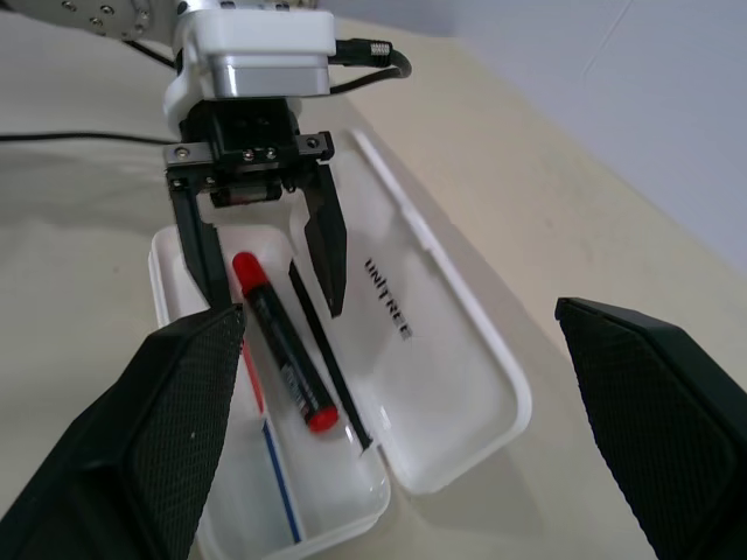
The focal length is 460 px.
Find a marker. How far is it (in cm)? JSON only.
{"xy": [305, 384], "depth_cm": 23.9}
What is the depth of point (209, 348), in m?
0.08
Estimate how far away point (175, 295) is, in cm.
26.4
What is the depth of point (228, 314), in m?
0.09
